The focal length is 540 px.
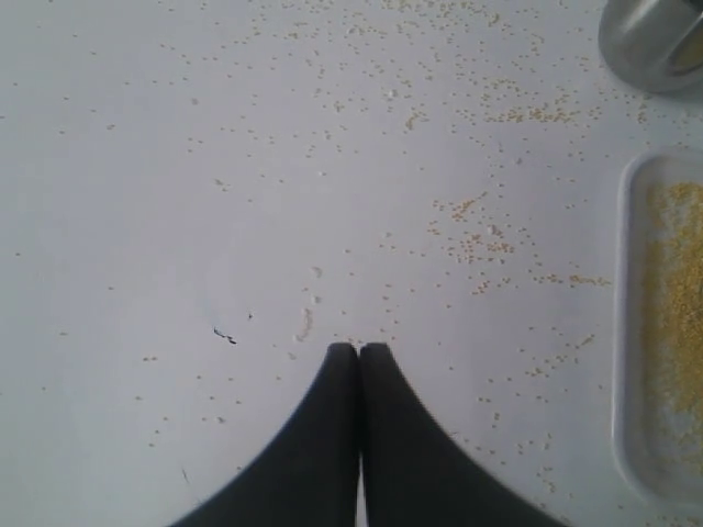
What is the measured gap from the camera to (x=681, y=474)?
27.4cm

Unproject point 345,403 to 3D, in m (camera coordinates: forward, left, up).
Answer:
(0.090, 0.001, -0.027)

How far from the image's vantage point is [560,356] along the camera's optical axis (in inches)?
11.50

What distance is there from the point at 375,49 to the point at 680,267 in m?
0.221

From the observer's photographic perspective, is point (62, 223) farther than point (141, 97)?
No

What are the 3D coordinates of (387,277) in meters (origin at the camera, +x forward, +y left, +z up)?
(0.305, -0.021, -0.022)

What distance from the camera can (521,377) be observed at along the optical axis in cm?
28.9

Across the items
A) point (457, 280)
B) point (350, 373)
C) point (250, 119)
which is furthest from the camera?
point (250, 119)

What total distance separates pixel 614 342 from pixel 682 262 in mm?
61

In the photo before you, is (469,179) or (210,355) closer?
(210,355)

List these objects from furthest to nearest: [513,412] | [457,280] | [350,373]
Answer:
[457,280], [513,412], [350,373]

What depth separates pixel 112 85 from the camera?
34.0 centimetres

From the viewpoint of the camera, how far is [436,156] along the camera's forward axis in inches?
12.85

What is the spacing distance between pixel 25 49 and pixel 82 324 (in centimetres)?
18.5

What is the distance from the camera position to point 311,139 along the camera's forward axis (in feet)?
1.082

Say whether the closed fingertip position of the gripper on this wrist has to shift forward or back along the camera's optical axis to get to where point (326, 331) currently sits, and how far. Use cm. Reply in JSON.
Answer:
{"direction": "forward", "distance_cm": 17.6}

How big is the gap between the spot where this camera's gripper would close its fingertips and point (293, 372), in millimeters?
177

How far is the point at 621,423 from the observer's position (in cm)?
28.0

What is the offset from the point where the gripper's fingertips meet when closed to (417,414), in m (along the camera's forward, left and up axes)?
(-0.033, -0.009, 0.004)

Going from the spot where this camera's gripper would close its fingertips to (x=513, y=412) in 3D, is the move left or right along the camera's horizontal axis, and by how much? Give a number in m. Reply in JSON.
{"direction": "right", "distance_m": 0.084}

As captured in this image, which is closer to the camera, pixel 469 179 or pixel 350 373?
pixel 350 373

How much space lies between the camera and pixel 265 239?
31.1cm

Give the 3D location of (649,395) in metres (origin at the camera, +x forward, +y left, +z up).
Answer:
(0.285, -0.156, -0.082)

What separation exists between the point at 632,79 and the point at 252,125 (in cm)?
23.1

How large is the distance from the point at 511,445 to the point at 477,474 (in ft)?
0.760

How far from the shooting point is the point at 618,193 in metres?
0.316

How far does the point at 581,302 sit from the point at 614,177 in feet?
0.262
